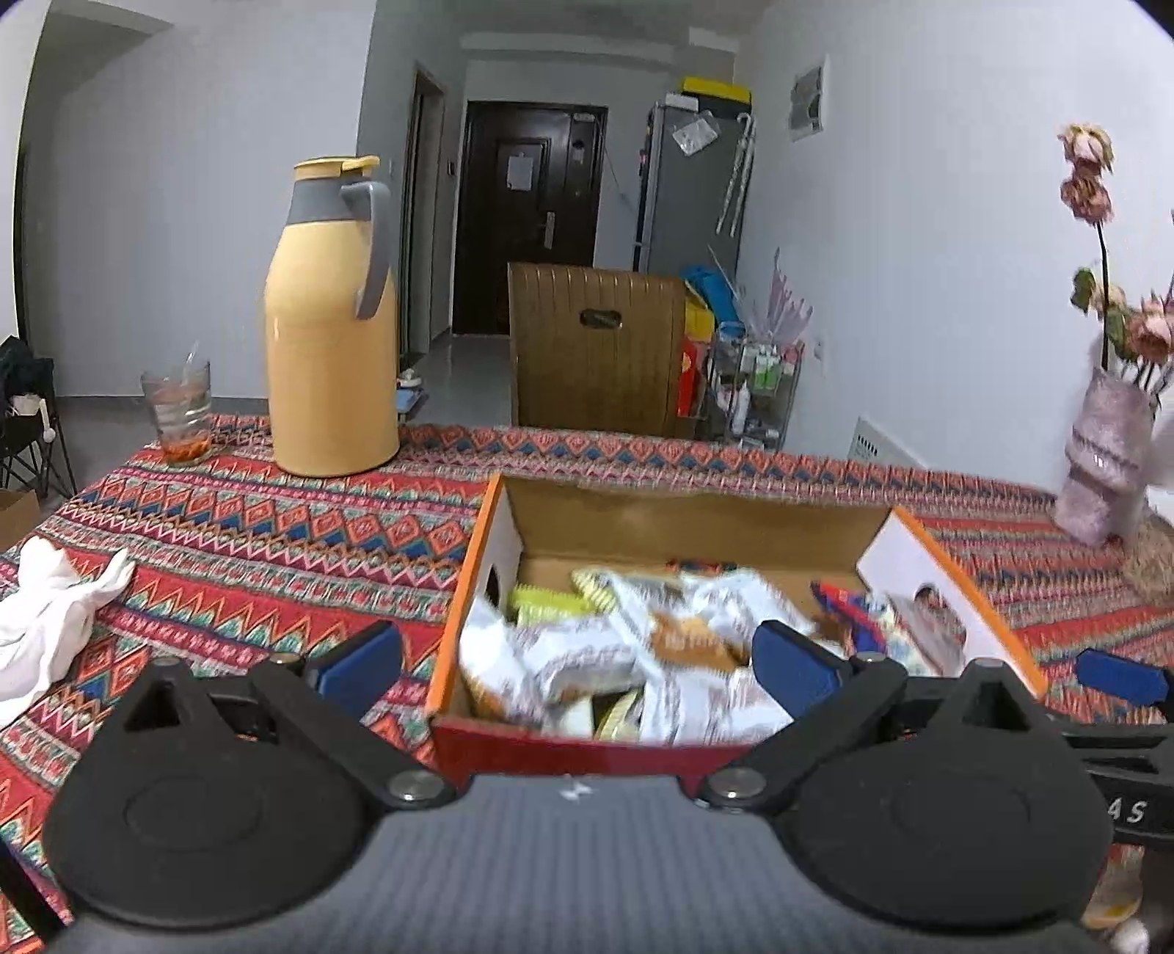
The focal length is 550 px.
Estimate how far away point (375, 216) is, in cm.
39.3
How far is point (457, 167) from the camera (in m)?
3.914
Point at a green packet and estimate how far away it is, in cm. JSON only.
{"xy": [536, 604], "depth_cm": 33.5}
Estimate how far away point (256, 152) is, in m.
1.989
